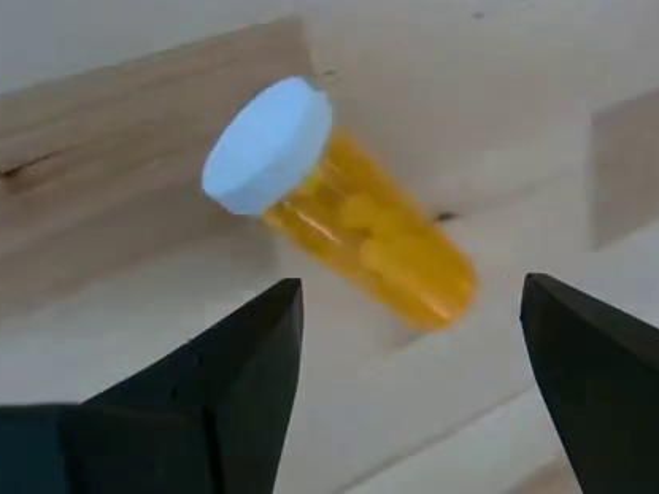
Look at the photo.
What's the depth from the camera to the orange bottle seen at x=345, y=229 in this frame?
Roughly 100 mm

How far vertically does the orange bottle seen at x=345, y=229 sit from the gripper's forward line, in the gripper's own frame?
18 mm up

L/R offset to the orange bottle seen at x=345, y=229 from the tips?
14 mm left

